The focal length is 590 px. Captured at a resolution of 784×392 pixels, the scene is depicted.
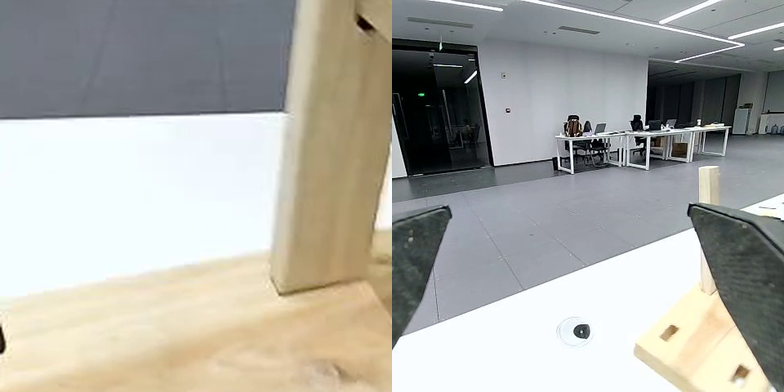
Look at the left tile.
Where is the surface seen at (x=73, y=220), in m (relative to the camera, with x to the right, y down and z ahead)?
(-0.061, 0.014, 0.318)

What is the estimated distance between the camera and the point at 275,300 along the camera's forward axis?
0.236 metres

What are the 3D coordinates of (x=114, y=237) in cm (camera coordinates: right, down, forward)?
(-3.9, 2.1, 29.9)

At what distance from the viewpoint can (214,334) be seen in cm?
22.3

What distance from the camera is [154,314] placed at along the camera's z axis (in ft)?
0.774

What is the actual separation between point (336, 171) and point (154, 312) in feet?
0.296

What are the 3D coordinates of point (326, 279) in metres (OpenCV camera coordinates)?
(0.053, 0.034, 0.238)

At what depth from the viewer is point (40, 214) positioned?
0.326 meters

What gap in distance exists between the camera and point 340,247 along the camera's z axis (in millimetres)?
231

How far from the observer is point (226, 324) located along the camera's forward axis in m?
0.226

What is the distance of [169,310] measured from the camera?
237mm

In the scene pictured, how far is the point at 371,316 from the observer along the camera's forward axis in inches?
8.79

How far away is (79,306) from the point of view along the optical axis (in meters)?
0.244
